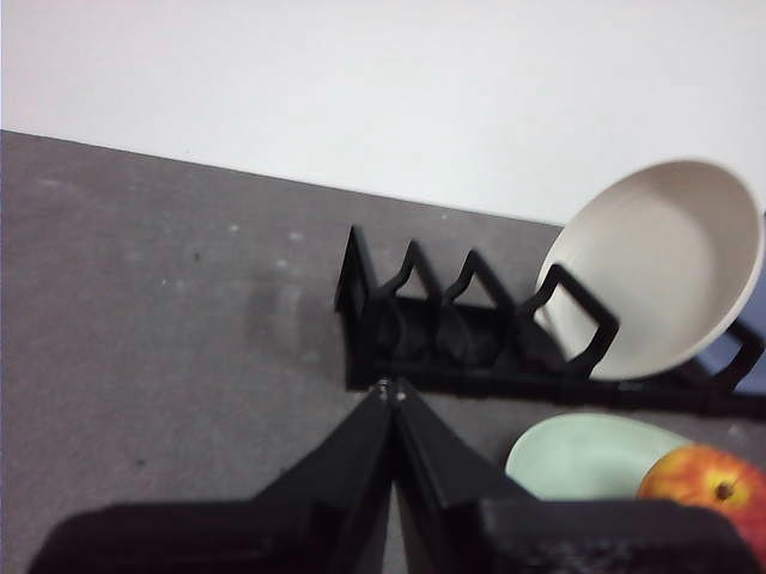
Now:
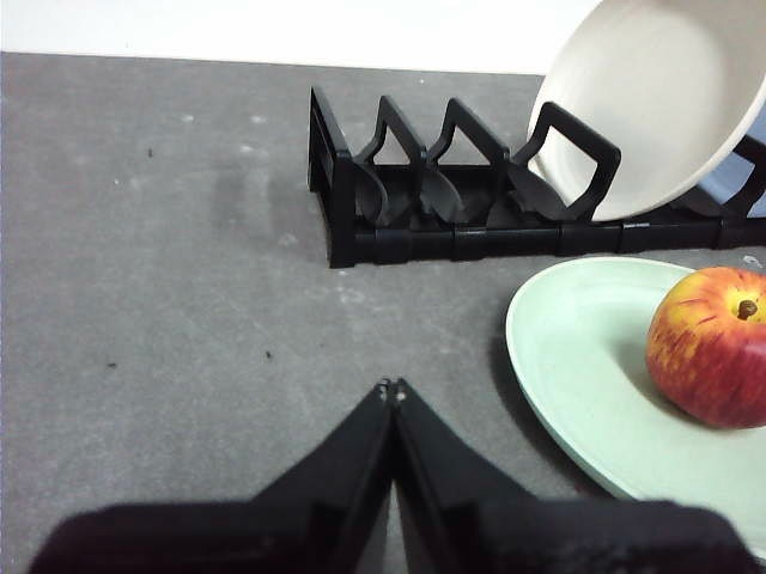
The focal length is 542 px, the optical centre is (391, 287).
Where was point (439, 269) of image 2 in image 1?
[446, 403]
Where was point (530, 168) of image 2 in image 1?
[537, 318]
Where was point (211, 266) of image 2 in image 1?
[239, 374]
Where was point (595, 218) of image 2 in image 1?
[593, 375]
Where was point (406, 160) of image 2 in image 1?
[425, 296]
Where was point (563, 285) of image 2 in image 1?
[560, 438]
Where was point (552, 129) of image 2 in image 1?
[559, 286]
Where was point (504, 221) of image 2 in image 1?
[509, 366]
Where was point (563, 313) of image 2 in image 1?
[558, 466]
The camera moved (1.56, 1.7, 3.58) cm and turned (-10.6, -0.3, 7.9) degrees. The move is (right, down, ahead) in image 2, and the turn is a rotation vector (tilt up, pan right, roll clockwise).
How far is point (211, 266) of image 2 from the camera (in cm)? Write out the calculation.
In image 1: (239, 374)
Lens distortion: small
Without the rotation = (239, 374) rotated by (10.6, 0.3, -7.9) degrees = (251, 293)
Disparity in x = 251 - 211 = 40 px
Pixels from centre = 251 - 391 = -140 px
Depth = (focal length * move right - pixels from centre * move ahead) / disparity = (542 * 1.56 - (-140) * 3.58) / 40 = (845.52 - (-501.2)) / 40 = 1346.72 / 40 = 33.7 cm
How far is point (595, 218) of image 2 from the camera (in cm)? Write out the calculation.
In image 1: (593, 375)
Lens distortion: small
Without the rotation = (593, 375) rotated by (10.6, 0.3, -7.9) degrees = (598, 246)
Disparity in y = 246 - 218 = 28 px
Pixels from centre = 246 - 287 = -41 px
Depth = (focal length * move down - pixels from centre * move ahead) / disparity = (542 * 1.7 - (-41) * 3.58) / 28 = (921.4 - (-146.78)) / 28 = 1068.18 / 28 = 38.1 cm
